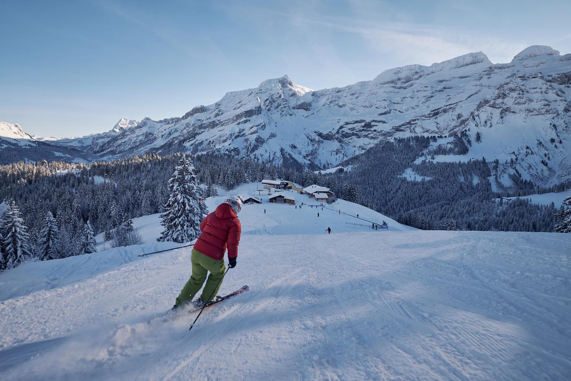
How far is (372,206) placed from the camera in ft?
251

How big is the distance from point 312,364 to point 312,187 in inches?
2716

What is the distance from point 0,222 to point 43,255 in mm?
10849

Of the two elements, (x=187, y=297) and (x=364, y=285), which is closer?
(x=187, y=297)

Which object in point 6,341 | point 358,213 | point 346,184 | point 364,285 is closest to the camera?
point 6,341

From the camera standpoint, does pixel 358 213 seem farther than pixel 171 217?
Yes

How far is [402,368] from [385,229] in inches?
1596

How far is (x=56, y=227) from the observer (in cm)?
3197

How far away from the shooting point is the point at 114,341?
11.0 ft

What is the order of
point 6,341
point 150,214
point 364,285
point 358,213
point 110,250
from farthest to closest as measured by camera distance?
point 150,214 > point 358,213 > point 110,250 > point 364,285 > point 6,341

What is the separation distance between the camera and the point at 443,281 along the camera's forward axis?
5715mm

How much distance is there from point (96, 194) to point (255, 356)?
331ft

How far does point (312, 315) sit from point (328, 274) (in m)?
2.81

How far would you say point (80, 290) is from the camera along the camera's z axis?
18.8ft

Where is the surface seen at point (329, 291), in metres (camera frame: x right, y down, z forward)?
(1.05, 2.41, 5.41)

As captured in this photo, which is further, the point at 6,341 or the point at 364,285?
the point at 364,285

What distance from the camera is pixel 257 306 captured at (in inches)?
184

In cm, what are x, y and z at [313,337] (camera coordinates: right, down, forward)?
(43, 225, 348)

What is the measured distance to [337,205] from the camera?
5644 cm

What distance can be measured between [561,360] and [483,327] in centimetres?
84

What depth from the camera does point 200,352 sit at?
10.3 feet

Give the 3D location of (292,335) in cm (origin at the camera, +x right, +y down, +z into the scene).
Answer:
(10, 226, 353)

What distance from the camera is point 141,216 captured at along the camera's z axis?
210 feet
